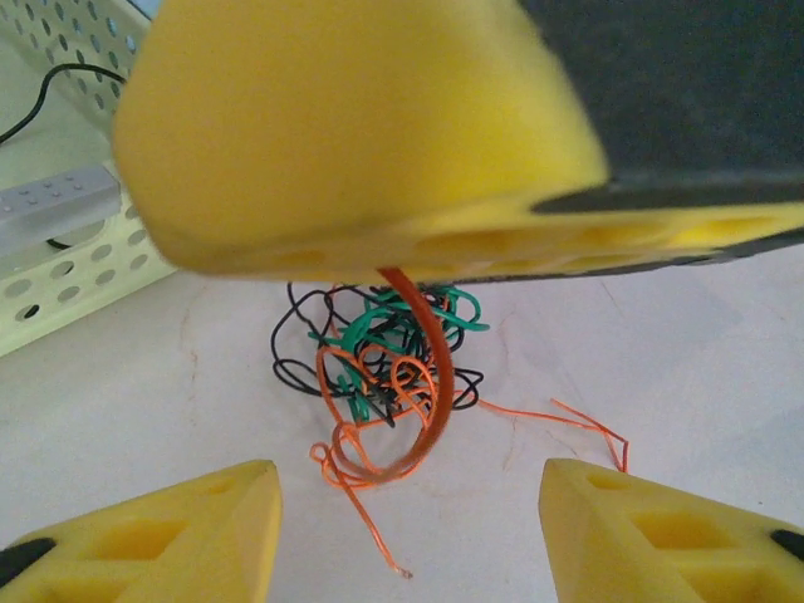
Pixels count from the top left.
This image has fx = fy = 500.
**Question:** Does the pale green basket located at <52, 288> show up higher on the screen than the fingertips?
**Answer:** Yes.

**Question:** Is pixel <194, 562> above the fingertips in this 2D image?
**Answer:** No.

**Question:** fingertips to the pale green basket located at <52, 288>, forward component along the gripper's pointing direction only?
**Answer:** Estimated 94 mm.

